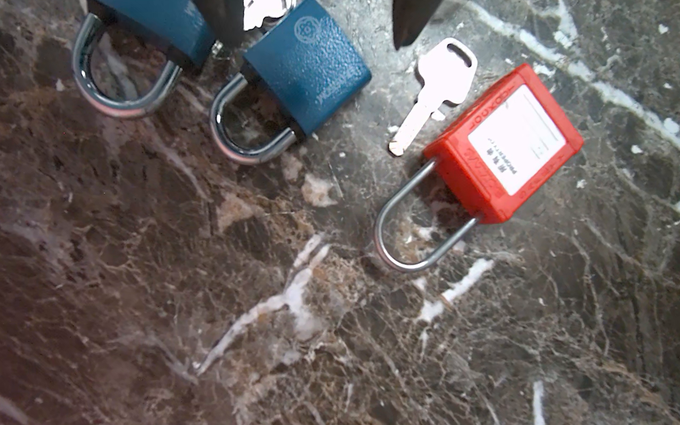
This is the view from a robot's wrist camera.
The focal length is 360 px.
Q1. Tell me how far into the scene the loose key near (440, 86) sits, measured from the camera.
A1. 0.159 m

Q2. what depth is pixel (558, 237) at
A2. 0.165 m

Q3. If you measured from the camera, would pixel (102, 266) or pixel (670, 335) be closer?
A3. pixel (102, 266)

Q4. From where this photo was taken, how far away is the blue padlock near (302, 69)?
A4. 0.136 m

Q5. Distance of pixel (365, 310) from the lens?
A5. 0.150 m

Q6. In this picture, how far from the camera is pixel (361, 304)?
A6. 0.149 m

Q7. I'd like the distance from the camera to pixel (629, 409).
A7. 0.166 m

